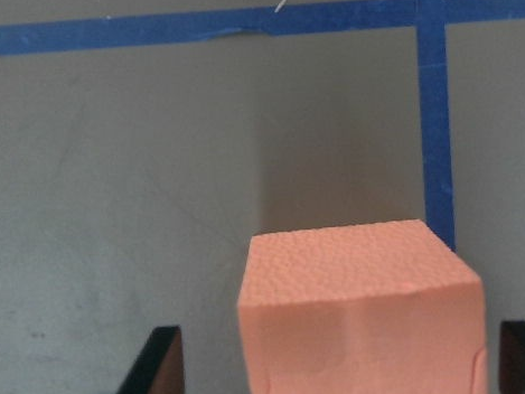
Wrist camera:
The orange block is located 4.4 centimeters from the end effector's fingertips.
